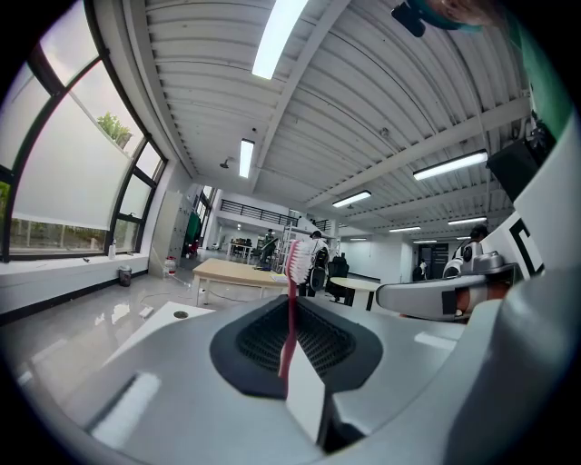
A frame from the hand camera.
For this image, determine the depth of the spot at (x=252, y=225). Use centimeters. about 507 centimetres
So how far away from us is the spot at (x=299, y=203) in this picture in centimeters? about 468 centimetres
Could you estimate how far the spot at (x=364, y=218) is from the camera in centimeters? about 455 centimetres
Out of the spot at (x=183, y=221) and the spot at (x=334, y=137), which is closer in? the spot at (x=334, y=137)
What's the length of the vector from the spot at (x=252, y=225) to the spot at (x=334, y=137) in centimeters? about 405 centimetres
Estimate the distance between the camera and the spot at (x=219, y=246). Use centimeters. about 484 centimetres
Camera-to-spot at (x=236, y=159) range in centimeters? about 278 centimetres
